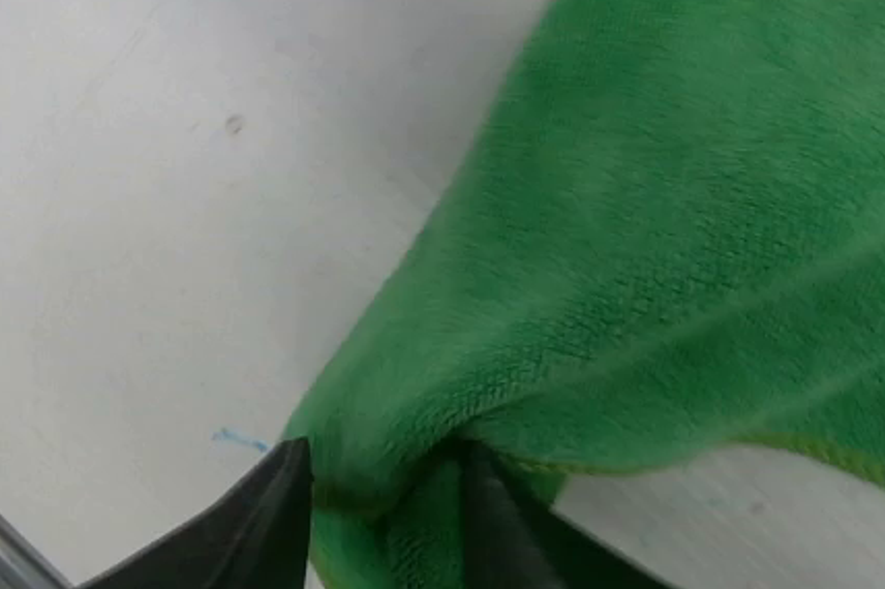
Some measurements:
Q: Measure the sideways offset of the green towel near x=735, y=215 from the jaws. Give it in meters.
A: 0.063 meters right.
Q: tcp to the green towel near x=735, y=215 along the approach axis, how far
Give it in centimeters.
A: 3.2 centimeters.
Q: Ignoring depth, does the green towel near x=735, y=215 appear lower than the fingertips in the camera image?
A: No.
